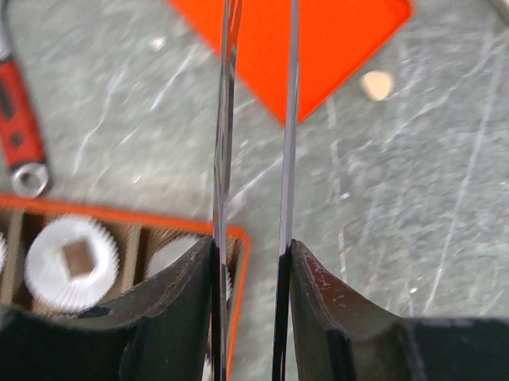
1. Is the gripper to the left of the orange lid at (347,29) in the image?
Yes
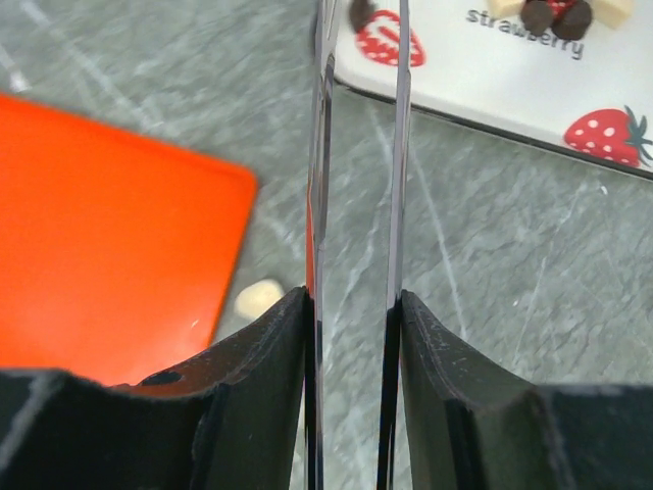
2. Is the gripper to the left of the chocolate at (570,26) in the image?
Yes
